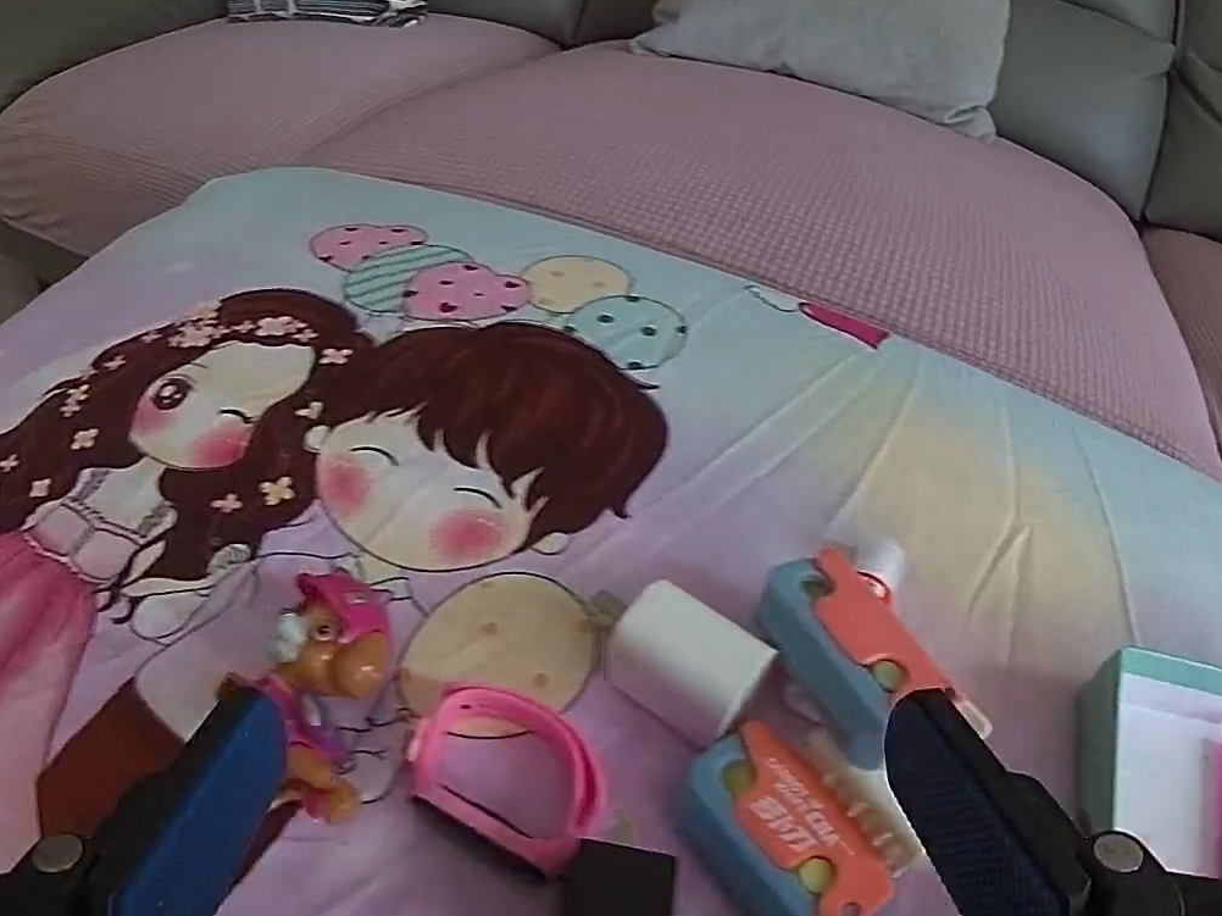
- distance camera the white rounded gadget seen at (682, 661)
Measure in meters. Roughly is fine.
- The z-distance from the camera to the white rounded gadget seen at (682, 661) is 0.21 m.
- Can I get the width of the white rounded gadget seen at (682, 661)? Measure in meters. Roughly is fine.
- In reality, the white rounded gadget seen at (682, 661) is 0.04 m wide.
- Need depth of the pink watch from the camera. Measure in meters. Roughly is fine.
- Along the camera's viewing axis, the pink watch is 0.18 m out.
